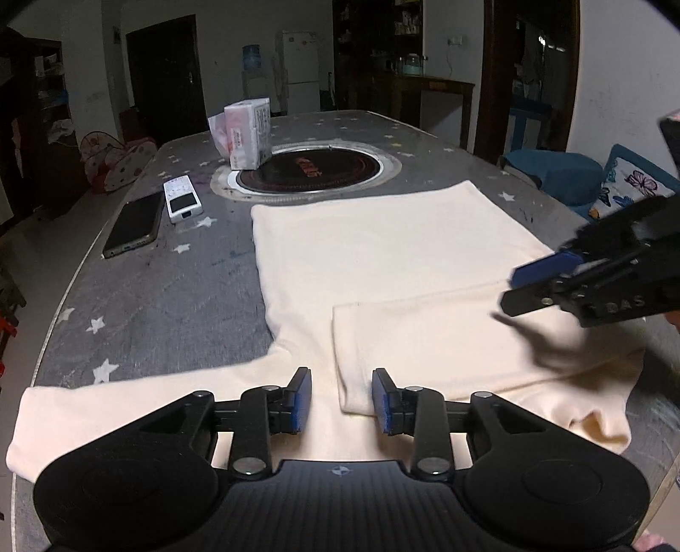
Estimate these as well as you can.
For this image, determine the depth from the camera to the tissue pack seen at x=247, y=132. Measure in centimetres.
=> Roughly 45.4 cm from the viewpoint.
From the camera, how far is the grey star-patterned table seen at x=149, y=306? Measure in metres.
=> Looks like 0.240 m.
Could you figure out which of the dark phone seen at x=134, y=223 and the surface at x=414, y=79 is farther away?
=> The surface at x=414, y=79, by depth.
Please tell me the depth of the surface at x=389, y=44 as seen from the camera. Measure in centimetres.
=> Roughly 276.6 cm.
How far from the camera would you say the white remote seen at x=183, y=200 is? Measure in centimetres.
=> Depth: 37.7 cm.
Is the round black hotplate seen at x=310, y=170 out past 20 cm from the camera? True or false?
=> True
